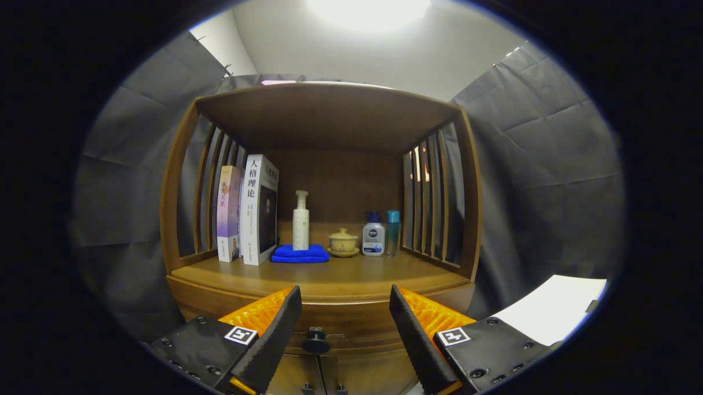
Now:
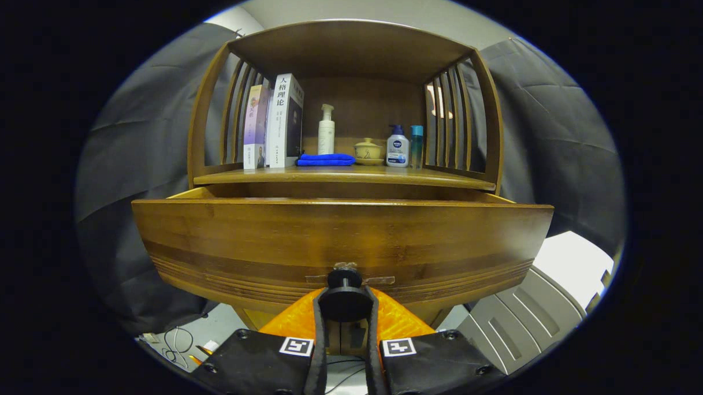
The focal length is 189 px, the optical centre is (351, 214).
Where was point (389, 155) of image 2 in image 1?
[364, 244]
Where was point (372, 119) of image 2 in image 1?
[348, 200]
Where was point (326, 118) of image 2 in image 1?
[300, 206]
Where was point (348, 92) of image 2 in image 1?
[323, 169]
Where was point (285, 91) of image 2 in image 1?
[255, 179]
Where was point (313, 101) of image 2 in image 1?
[288, 181]
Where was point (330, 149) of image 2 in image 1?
[304, 242]
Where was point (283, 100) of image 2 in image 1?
[254, 190]
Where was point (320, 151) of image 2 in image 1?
[295, 243]
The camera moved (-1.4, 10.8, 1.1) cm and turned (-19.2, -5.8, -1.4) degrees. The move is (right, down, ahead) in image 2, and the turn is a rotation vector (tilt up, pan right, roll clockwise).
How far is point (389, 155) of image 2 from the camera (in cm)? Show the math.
In image 1: (364, 244)
Lens distortion: too large to triangulate
Depth: about 49.9 cm
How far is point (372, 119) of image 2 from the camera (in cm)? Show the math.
In image 1: (348, 200)
Lens distortion: too large to triangulate
Depth: about 53.8 cm
